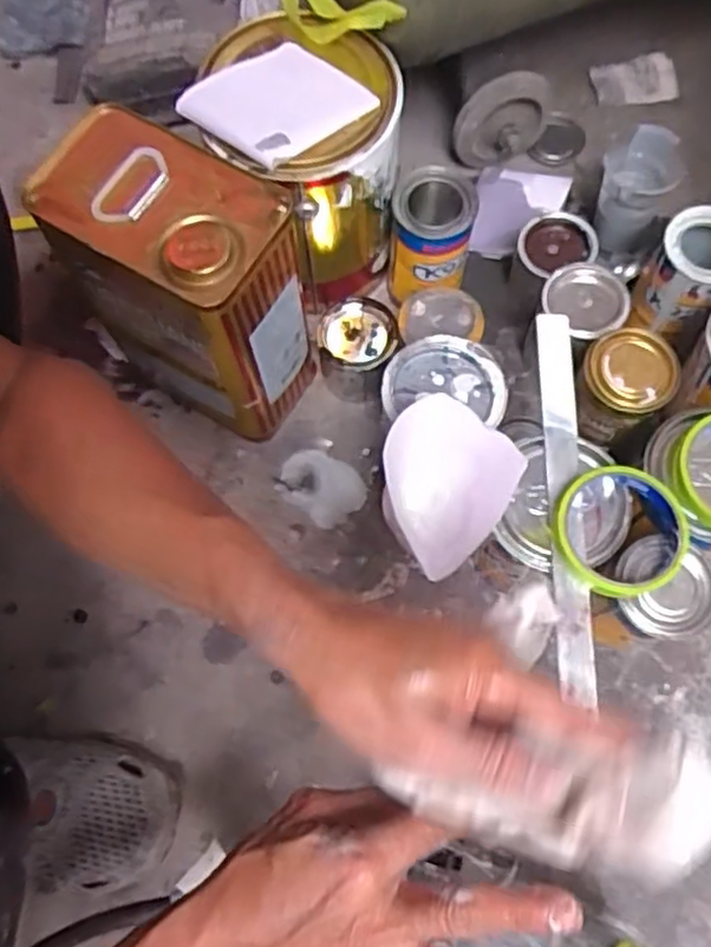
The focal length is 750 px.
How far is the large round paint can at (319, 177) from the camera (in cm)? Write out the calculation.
Endpoints: (310, 40), (310, 309)
Actual span: about 24.2 cm
Span in pixels = 309 - 40 = 269 px
Depth = focal length * actual span / span in pixels = 750 * 24.2 / 269 = 67.5 cm
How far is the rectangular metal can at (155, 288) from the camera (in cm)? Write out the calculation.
Endpoints: (27, 179), (315, 371)
Actual span: about 28.5 cm
Span in pixels = sqrt((315 - 27)^2 + (371 - 179)^2) = 346 px
Depth = focal length * actual span / span in pixels = 750 * 28.5 / 346 = 61.8 cm
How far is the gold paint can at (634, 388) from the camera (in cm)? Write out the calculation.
Endpoints: (611, 332), (610, 447)
Actual span: about 9.4 cm
Span in pixels = sqrt((611 - 610)^2 + (447 - 332)^2) = 115 px
Depth = focal length * actual span / span in pixels = 750 * 9.4 / 115 = 61.3 cm
